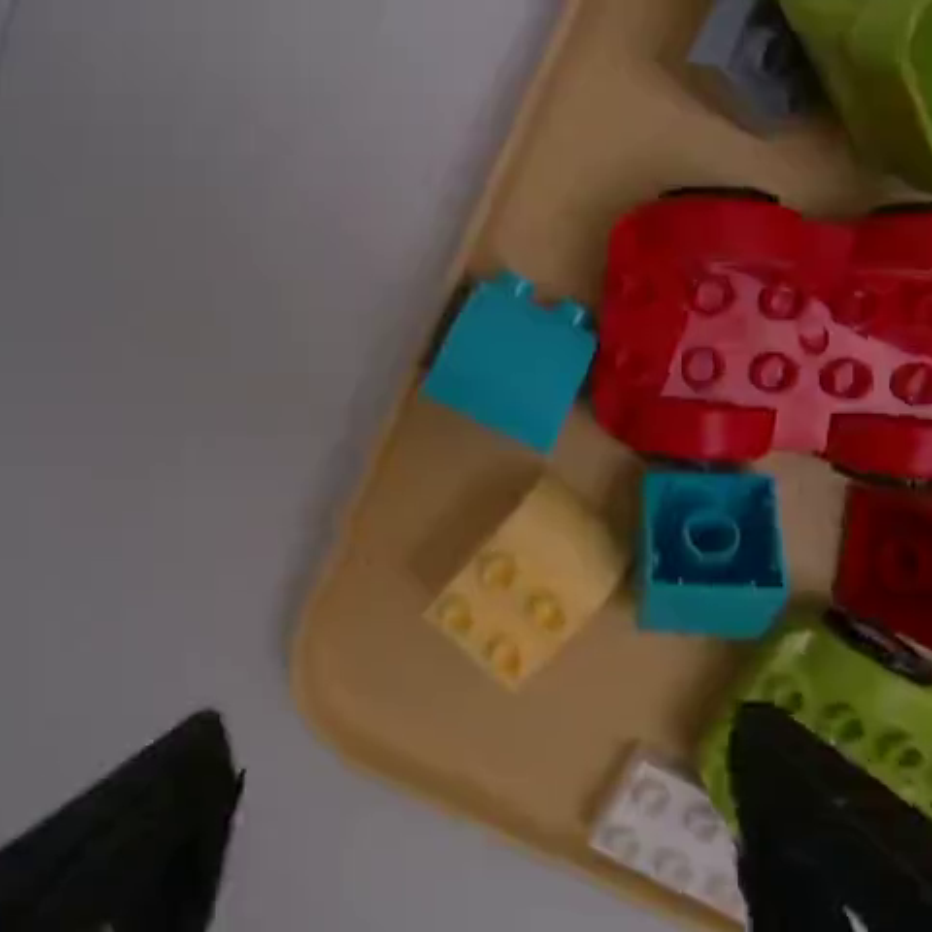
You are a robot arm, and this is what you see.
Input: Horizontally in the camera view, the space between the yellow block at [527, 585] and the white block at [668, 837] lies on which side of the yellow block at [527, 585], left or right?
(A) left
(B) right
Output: B
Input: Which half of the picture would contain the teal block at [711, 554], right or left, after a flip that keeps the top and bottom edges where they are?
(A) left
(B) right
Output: A
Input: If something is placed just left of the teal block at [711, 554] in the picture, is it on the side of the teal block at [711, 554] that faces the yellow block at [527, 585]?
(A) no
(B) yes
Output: B
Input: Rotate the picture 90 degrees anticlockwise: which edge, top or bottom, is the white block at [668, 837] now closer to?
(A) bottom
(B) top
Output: B
